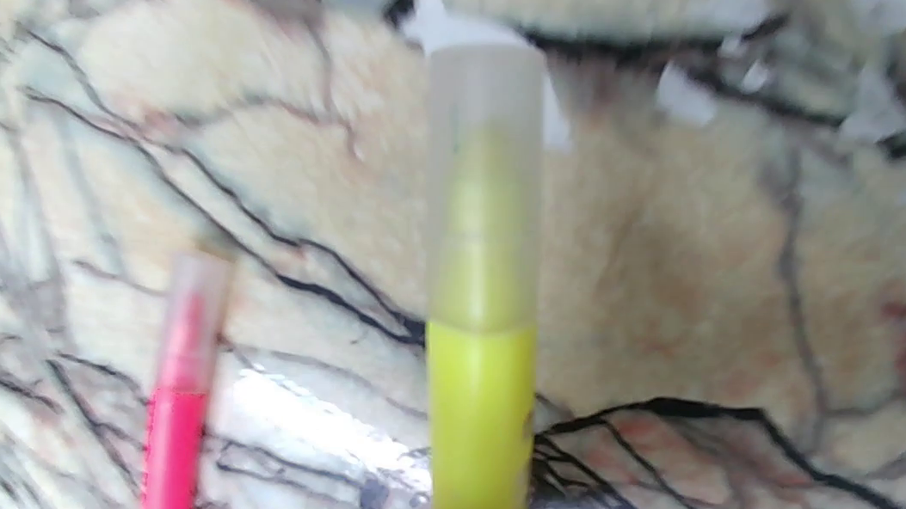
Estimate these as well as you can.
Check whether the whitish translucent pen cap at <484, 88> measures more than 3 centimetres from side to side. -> No.
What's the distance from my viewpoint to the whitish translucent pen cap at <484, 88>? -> About 6.7 centimetres.
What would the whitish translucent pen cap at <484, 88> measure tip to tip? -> About 3.5 centimetres.
